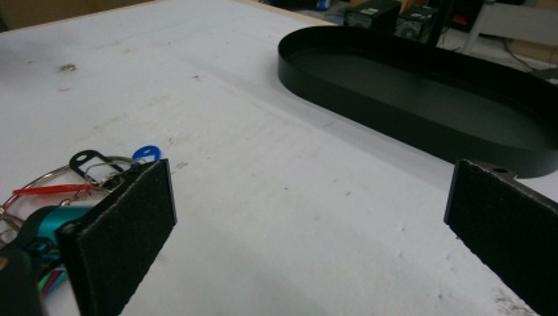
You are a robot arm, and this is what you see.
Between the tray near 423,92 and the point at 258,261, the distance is 0.263 m.
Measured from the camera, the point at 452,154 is 0.227 m away.
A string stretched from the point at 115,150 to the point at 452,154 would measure 0.271 m.
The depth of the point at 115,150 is 0.232 m.
